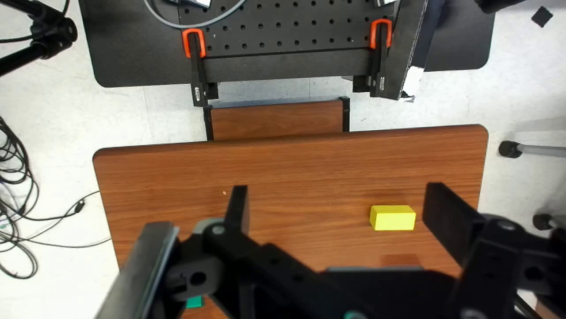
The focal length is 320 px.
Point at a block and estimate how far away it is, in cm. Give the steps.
Location: (391, 217)
Edges: (369, 217), (415, 217)
Apparent span = 415 − 369 = 46 px
Physical span ≈ 6.8 cm
Depth = focal length × physical span ÷ apparent span = 320 × 6.8 ÷ 46 = 47.3 cm
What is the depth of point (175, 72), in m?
0.480
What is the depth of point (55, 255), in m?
1.418
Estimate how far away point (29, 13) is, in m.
0.386
